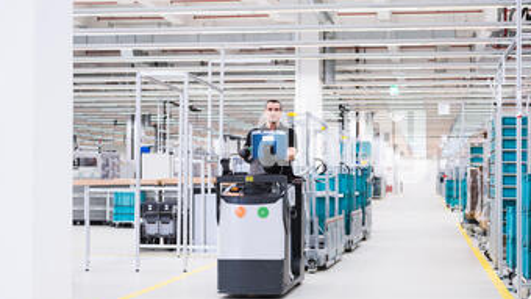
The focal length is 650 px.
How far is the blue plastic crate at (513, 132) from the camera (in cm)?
823.8
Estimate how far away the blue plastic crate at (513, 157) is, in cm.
838.3
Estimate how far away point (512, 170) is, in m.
8.41
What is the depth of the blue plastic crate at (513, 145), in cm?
821.1
